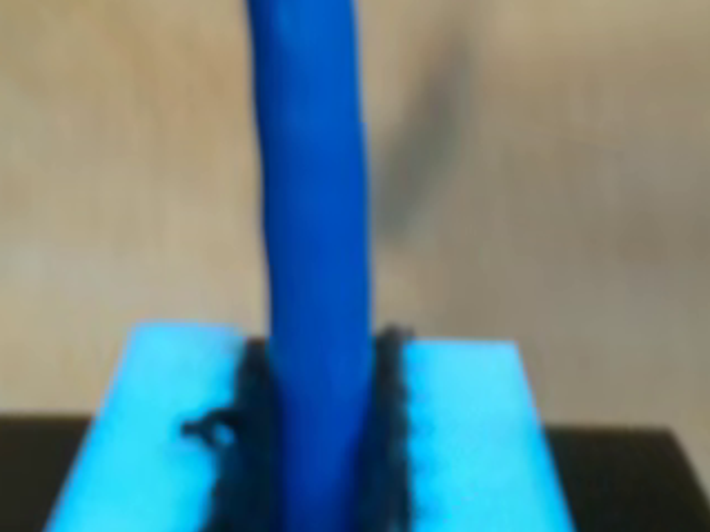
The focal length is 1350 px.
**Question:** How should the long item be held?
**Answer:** Gently but firmly, without kinking it.

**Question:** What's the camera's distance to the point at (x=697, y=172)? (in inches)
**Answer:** That's 13.4in.

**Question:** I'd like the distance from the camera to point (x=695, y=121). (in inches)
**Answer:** Roughly 13.1in.

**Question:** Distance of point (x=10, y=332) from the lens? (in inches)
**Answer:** Approximately 15.8in.

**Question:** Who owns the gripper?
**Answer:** Can't tell from the photo.

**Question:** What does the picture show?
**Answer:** A blurry close-up of a long blue cable-like object between two light blue gripper pads with dark inner edges, in front of a plain tan surface.

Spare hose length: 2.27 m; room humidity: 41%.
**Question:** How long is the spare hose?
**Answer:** The spare hose is 2.27 m long.

